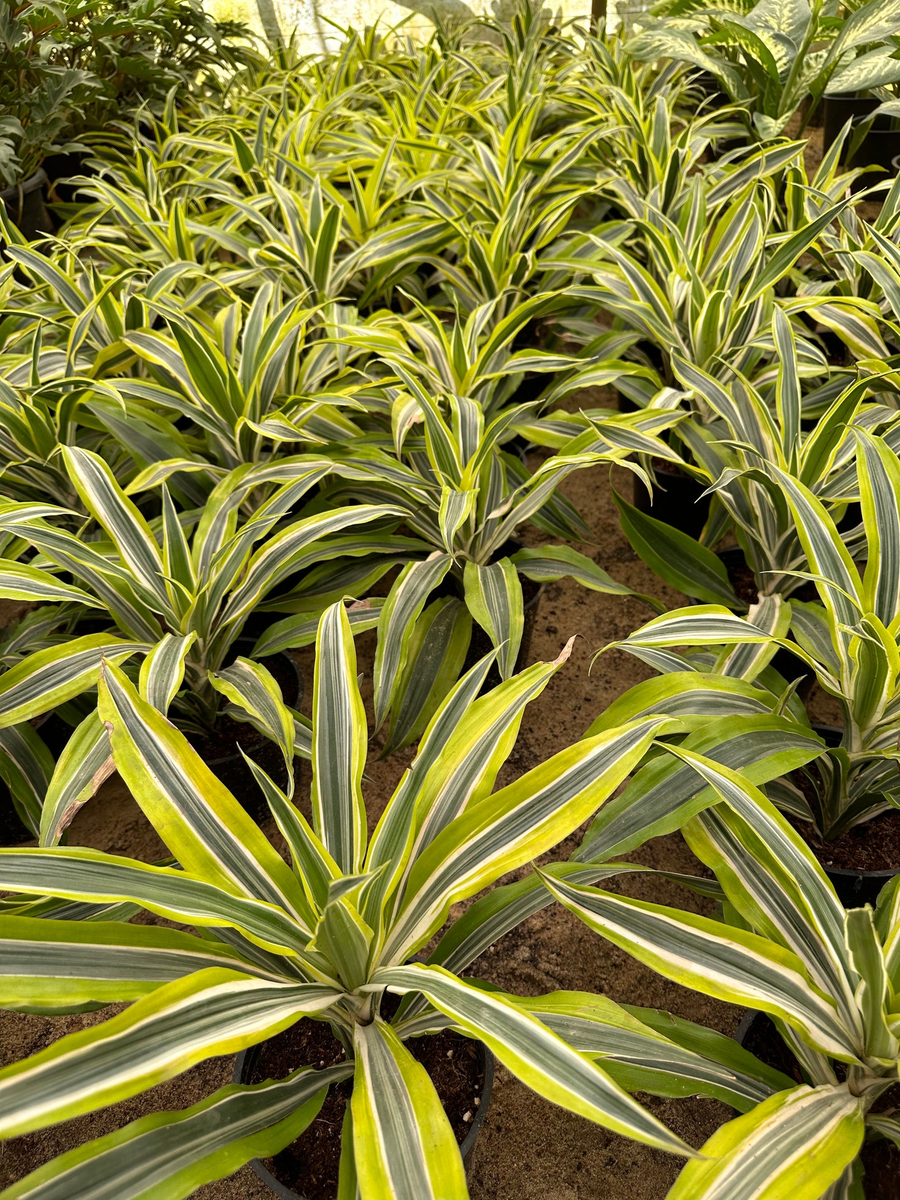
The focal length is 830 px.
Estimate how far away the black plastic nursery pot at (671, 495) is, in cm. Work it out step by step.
Endpoints: (634, 477), (707, 515)
Actual size ≈ 17.0 cm
Apparent size = √((707 − 634)² + (515 − 477)²) = 82 px
Distance from the camera = focal length × actual size / apparent size = 830 × 17.0 / 82 = 172.1 cm
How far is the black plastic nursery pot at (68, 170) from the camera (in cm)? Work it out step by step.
Endpoints: (51, 155), (73, 200)
Actual size ≈ 20.4 cm
Apparent size = √((73 − 51)² + (200 − 155)²) = 50 px
Distance from the camera = focal length × actual size / apparent size = 830 × 20.4 / 50 = 338.6 cm
